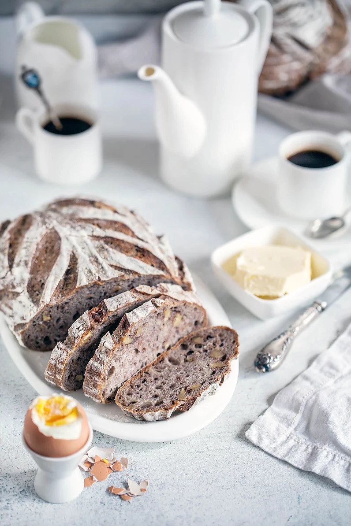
Question: Judging by depth only, is the white square butter dish nearer to the viewer than the white ceramic egg cup at (59, 474)?
Answer: No

Question: need distance the block of butter at (273, 270) to the white square butter dish at (285, 300)
(in mm)
Answer: 31 millimeters

Question: Give the 3D distance separating the espresso cup at (63, 148) and the white ceramic egg cup at (59, 474). (in mm)
Answer: 367 millimeters

Question: What's the depth to the surface at (187, 68) in mm?
Answer: 887 millimeters

